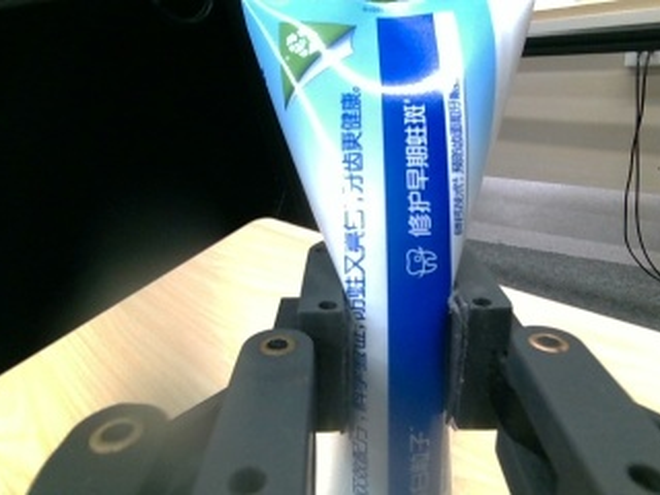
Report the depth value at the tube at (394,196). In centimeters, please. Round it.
Roughly 8cm.
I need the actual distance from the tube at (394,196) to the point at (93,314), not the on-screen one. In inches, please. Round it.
Somewhere around 56in.
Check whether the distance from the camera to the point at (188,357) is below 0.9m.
yes
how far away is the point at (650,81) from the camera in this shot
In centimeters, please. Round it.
That's 105cm.
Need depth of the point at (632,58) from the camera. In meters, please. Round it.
It's 1.05m away.
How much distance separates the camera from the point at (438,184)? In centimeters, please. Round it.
Close to 8cm.
